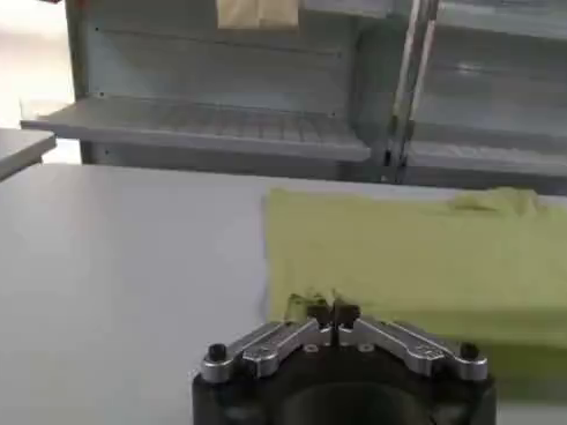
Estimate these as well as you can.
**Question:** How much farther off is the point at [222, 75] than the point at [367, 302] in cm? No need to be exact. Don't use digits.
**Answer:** One hundred centimetres.

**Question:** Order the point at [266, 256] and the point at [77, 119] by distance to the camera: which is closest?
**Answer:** The point at [266, 256].

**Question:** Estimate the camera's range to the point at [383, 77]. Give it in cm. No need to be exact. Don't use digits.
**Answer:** Ninety-eight centimetres.

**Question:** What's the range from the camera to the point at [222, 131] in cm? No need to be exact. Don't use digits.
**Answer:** One hundred seven centimetres.

